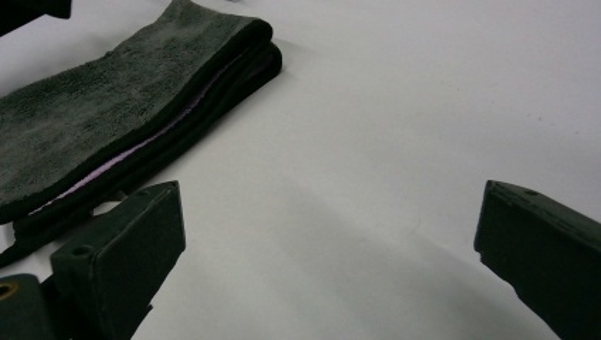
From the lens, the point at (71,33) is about 15.5in away.
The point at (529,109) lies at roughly 6.0in from the camera.
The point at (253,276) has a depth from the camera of 5.3in.
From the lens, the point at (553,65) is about 6.5in away.
